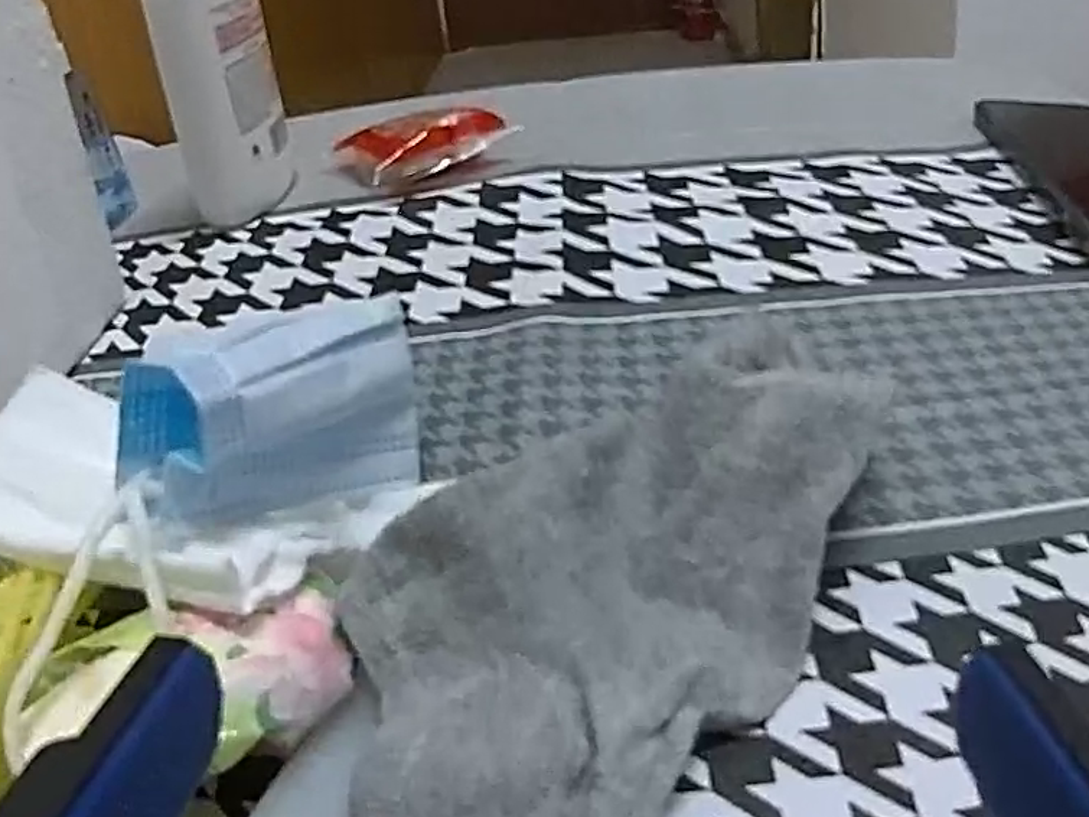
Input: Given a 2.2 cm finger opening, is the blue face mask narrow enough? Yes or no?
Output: no
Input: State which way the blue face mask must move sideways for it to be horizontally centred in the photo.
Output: right
